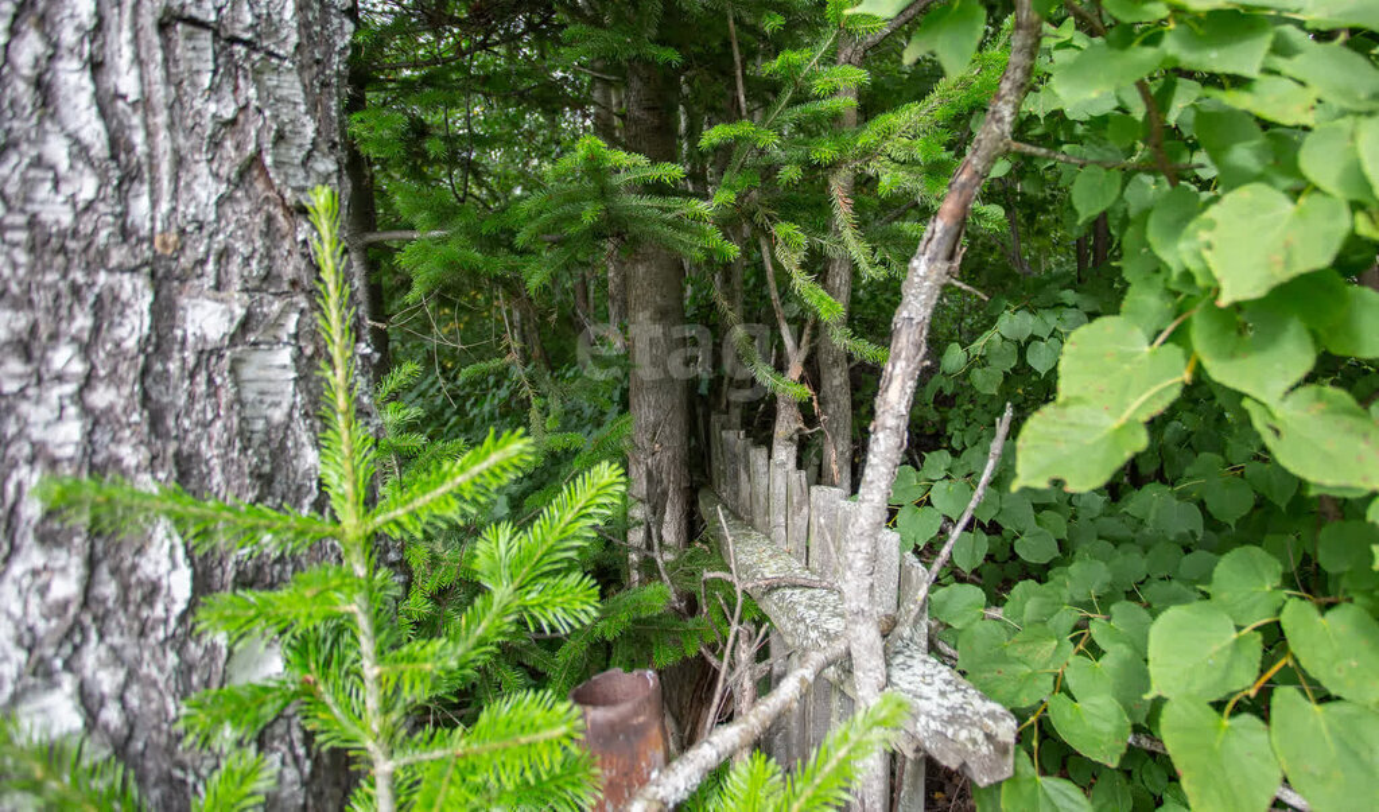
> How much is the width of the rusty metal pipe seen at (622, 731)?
That'd be about 10.0 cm.
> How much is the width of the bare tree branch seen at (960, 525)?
That'd be about 1.7 cm.
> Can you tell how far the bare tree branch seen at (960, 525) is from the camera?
Roughly 135.1 cm from the viewpoint.
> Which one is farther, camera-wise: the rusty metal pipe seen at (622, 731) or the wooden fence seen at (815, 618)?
I think the wooden fence.
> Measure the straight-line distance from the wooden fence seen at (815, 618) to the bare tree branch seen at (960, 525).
Around 42.9 cm, point to point.
